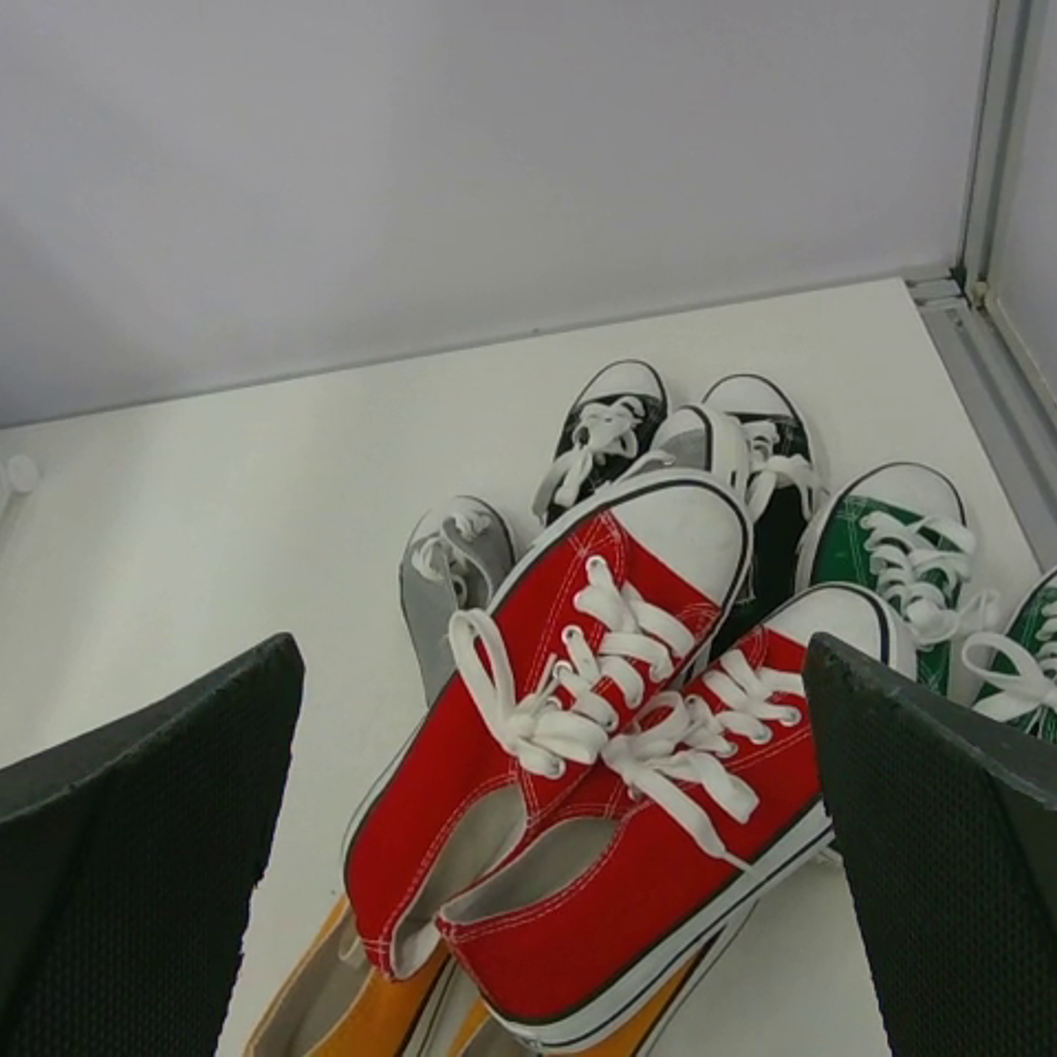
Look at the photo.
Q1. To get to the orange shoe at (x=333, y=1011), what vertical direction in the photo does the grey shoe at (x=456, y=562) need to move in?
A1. down

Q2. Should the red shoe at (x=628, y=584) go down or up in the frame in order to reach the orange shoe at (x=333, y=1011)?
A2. down

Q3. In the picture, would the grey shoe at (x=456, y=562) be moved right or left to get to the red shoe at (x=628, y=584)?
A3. right

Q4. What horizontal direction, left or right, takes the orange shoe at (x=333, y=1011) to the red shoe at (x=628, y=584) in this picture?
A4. right

